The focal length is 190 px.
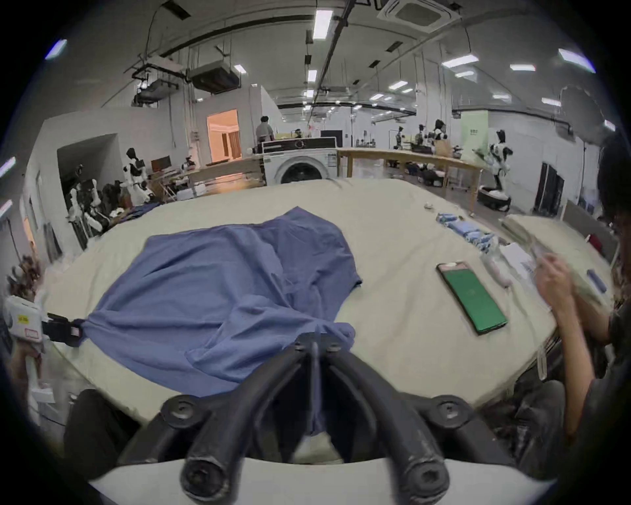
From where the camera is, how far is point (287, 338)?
0.697 ft

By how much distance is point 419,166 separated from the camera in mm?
3887

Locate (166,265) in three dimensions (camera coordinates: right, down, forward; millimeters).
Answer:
(-357, 30, 356)

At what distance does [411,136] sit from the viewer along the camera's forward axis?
200.96 inches

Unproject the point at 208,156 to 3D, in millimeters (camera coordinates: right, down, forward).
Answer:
(-3668, -3329, 5208)

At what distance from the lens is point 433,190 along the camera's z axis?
3.135 metres

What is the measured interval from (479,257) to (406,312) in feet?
0.939

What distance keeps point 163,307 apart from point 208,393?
193 mm

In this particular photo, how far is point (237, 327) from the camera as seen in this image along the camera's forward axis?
22.3 cm

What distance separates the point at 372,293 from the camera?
28.2cm

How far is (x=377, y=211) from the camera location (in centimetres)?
57.6

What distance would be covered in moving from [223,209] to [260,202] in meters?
0.164

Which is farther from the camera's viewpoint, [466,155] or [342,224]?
[466,155]

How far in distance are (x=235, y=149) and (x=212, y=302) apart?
7.075 m

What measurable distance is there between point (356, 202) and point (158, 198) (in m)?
4.160

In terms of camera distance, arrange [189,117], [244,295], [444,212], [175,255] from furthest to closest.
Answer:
[189,117], [444,212], [175,255], [244,295]

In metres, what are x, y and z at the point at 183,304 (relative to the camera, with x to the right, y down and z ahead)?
(-0.229, 0.091, 0.265)

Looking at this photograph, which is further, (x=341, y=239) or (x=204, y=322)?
(x=341, y=239)

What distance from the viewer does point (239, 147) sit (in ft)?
17.895

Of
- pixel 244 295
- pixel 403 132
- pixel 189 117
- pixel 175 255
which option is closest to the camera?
pixel 244 295

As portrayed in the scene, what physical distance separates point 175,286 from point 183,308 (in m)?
0.070

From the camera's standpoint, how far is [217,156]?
5514mm

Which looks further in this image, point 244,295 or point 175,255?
point 175,255
